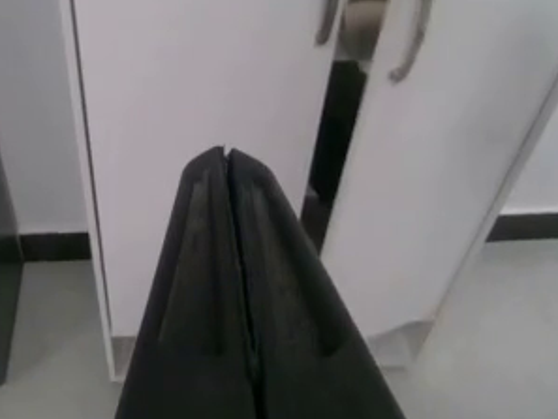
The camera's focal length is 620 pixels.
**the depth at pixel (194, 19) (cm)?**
52.1cm.

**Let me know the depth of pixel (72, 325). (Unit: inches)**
37.4in.

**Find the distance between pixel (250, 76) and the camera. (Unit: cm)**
57.1cm.

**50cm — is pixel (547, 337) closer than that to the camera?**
No.

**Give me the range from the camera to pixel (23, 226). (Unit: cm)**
98.5cm.

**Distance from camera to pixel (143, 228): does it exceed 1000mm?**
No.

